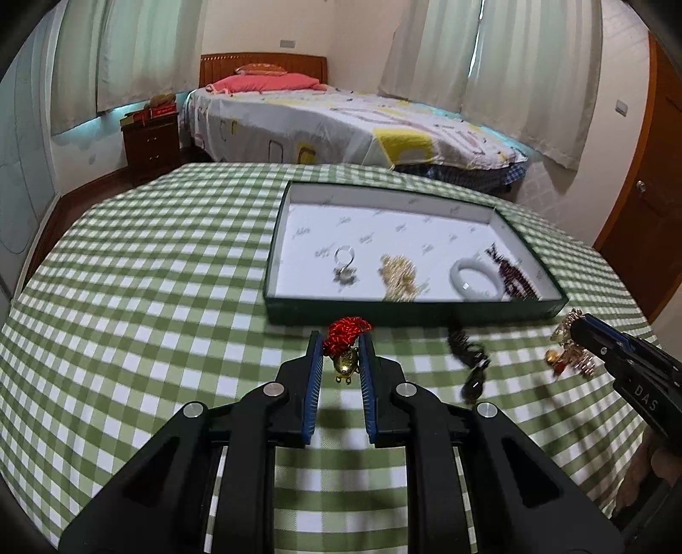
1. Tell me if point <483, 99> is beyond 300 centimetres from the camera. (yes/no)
no
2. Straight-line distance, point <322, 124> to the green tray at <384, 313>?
about 58.8 centimetres
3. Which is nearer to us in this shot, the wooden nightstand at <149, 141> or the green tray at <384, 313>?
the green tray
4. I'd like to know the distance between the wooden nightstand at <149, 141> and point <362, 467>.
about 216.0 centimetres
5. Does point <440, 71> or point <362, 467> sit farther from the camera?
point <440, 71>
